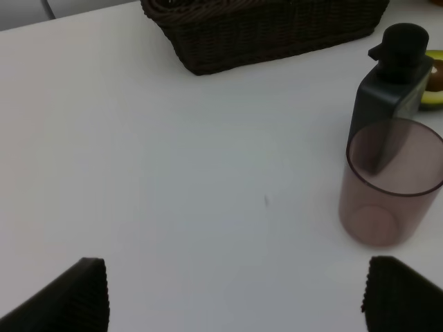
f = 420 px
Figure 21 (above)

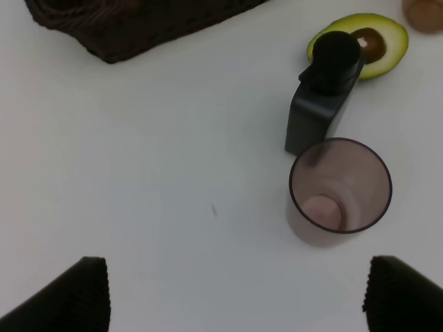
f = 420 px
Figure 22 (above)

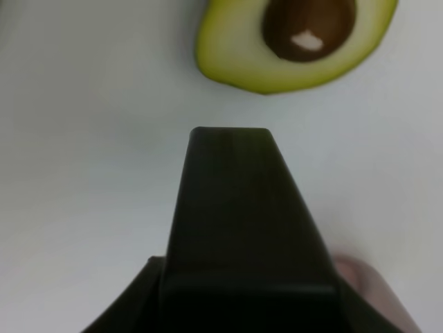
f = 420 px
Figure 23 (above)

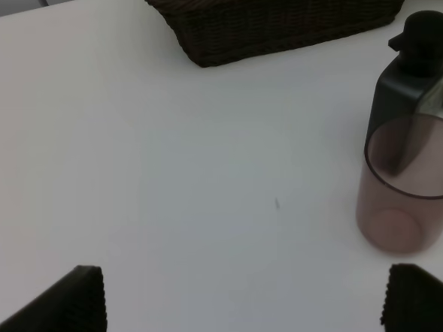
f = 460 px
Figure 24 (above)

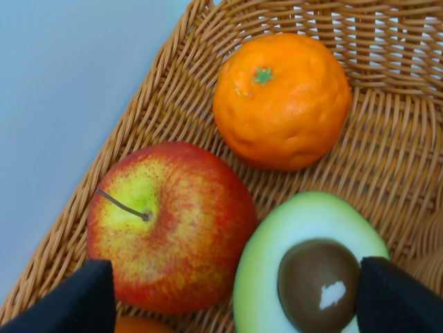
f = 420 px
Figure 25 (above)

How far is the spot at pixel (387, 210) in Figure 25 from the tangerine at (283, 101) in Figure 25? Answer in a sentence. The tangerine at (283, 101) in Figure 25 lies at a distance from the spot at pixel (387, 210) in Figure 25 of about 2.9 in.
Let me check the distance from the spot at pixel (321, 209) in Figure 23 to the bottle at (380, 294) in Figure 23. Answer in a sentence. Between the spot at pixel (321, 209) in Figure 23 and the bottle at (380, 294) in Figure 23, the distance is 2.4 in.
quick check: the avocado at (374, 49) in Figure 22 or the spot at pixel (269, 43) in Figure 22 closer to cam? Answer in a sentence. Measured from the camera, the closer of the avocado at (374, 49) in Figure 22 and the spot at pixel (269, 43) in Figure 22 is the avocado at (374, 49) in Figure 22.
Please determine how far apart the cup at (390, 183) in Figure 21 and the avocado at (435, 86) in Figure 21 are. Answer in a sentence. The distance from the cup at (390, 183) in Figure 21 to the avocado at (435, 86) in Figure 21 is 4.9 in.
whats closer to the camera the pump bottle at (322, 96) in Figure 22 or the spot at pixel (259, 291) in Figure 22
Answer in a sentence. Looking at the pump bottle at (322, 96) in Figure 22 and the spot at pixel (259, 291) in Figure 22, the camera sits closer to the pump bottle at (322, 96) in Figure 22.
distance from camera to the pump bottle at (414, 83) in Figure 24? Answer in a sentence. The pump bottle at (414, 83) in Figure 24 appears at a camera distance of 13.2 in.
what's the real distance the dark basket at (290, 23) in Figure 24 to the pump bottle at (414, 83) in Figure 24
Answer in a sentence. Measured in 3D, the distance from the dark basket at (290, 23) in Figure 24 to the pump bottle at (414, 83) in Figure 24 is 7.3 in.
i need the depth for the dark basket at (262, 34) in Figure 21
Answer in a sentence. Measured from the camera, the dark basket at (262, 34) in Figure 21 is 18.9 in away.
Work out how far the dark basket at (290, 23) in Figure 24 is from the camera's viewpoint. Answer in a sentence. The range from the camera to the dark basket at (290, 23) in Figure 24 is 19.0 in.
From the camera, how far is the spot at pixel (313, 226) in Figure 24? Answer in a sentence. Looking through the camera, the spot at pixel (313, 226) in Figure 24 is about 15.0 in away.
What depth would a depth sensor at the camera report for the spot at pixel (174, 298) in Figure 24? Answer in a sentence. The spot at pixel (174, 298) in Figure 24 appears at a camera distance of 14.0 in.
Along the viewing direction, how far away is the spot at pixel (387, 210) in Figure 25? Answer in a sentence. The camera depth at the spot at pixel (387, 210) in Figure 25 is 7.8 in.
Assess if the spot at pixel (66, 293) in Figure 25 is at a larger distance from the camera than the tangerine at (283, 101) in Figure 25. Nope.
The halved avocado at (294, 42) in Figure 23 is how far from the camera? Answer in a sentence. Measured from the camera, the halved avocado at (294, 42) in Figure 23 is 6.9 in away.
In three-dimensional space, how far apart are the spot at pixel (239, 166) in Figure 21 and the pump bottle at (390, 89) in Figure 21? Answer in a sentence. The segment joining the spot at pixel (239, 166) in Figure 21 and the pump bottle at (390, 89) in Figure 21 has a length of 6.2 in.
